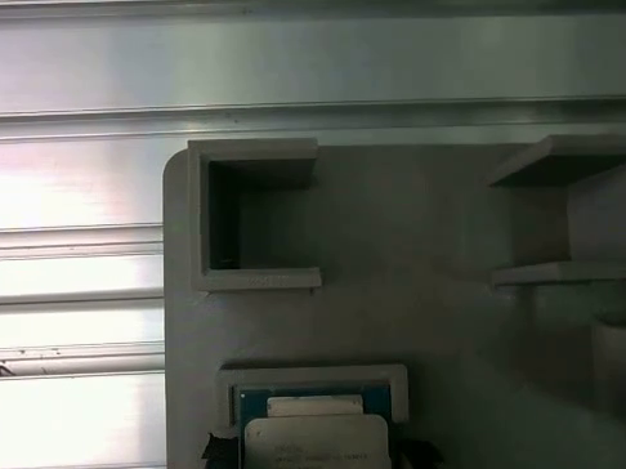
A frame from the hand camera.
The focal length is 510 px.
the cpu at (320, 460) or the surface at (497, 70) in front: The cpu at (320, 460)
lens-to-grey holder plate at (456, 331) distance: 17 cm
the grey holder plate at (456, 331) to the cpu at (320, 460) dist: 6 cm
3D dist the surface at (528, 428) to the surface at (146, 197): 15 cm
